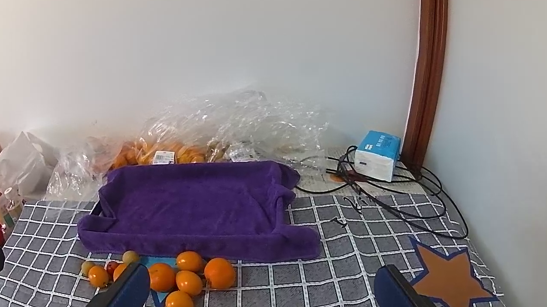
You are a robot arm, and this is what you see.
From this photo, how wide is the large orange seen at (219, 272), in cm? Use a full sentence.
Measured across, the large orange seen at (219, 272) comes to 3.9 centimetres.

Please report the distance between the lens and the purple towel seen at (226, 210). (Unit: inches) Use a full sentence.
The camera sees the purple towel seen at (226, 210) at a depth of 17.8 inches.

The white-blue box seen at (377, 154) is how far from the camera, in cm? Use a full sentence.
The white-blue box seen at (377, 154) is at a depth of 51.5 centimetres.

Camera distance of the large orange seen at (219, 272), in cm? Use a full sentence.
The range from the camera to the large orange seen at (219, 272) is 31.6 centimetres.

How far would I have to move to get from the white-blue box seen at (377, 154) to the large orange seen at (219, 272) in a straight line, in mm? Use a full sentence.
The estimated distance from the large orange seen at (219, 272) to the white-blue box seen at (377, 154) is 397 millimetres.

